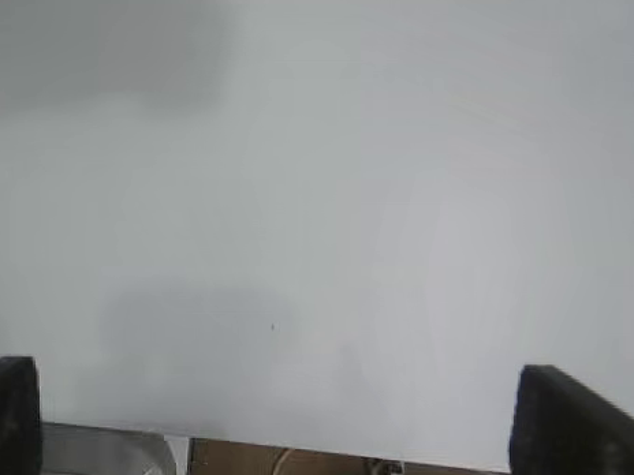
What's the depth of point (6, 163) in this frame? about 11.2 inches
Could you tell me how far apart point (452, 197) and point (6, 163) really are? about 7.4 inches
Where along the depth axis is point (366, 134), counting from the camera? about 11.6 inches
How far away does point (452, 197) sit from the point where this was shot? about 11.9 inches
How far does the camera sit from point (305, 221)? about 11.8 inches
